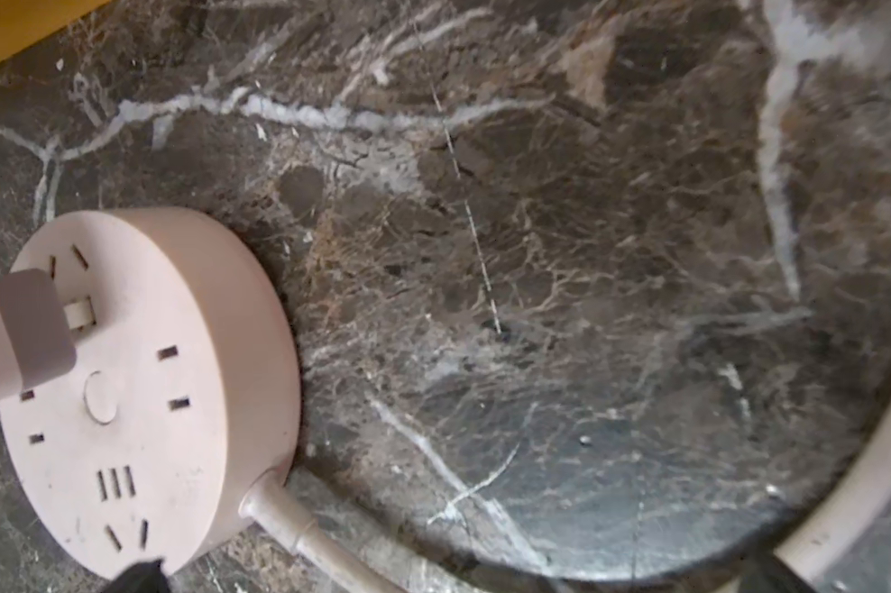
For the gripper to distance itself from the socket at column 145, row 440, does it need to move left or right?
Right
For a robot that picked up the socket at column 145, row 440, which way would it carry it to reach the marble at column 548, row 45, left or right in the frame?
Right
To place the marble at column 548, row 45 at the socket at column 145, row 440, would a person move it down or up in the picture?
Down
